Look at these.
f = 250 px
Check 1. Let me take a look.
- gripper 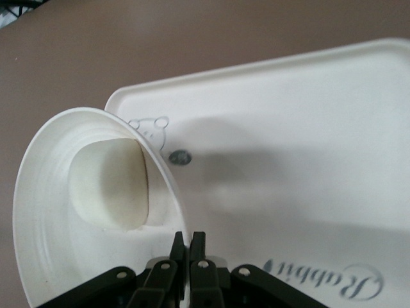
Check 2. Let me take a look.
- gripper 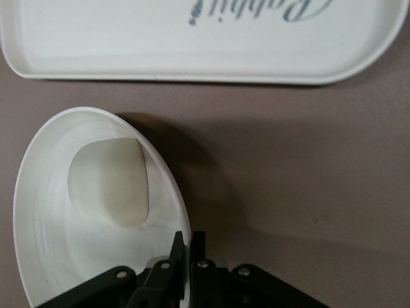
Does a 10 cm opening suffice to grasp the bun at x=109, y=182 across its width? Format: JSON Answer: {"estimate": true}
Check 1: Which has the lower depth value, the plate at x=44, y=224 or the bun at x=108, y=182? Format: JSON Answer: {"estimate": "bun"}
